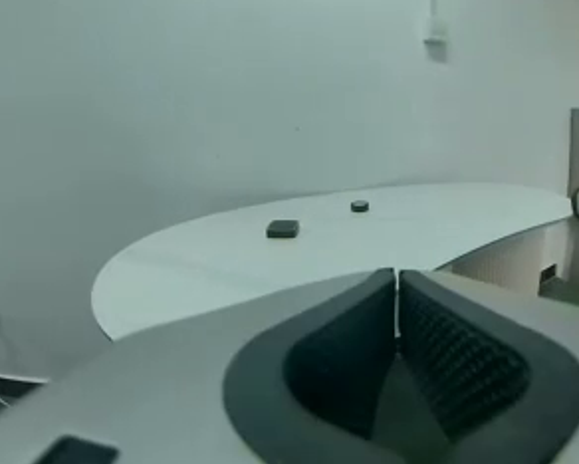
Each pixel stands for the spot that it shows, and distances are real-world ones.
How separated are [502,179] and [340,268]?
41.69 inches

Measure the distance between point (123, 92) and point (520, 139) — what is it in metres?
1.611

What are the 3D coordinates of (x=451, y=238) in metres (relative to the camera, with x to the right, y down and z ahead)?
(0.341, 0.033, 0.600)

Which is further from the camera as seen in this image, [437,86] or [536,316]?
[437,86]

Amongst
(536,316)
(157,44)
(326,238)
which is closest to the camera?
(536,316)

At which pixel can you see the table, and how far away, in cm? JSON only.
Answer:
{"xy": [221, 260], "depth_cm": 64.6}

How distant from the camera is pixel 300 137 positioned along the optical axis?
0.951m

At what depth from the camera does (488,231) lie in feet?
1.962

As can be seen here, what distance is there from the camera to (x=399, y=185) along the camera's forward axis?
1057 millimetres

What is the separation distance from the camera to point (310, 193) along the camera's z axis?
1.020 m

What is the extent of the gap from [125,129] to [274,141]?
0.460m

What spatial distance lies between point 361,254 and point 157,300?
37.0 centimetres

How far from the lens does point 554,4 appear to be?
827mm

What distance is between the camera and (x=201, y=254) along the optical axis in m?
0.680

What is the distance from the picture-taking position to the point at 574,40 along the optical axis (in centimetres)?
91.4

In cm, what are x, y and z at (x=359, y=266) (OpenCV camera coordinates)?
(12.6, 6.7, 56.5)

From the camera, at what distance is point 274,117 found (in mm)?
920
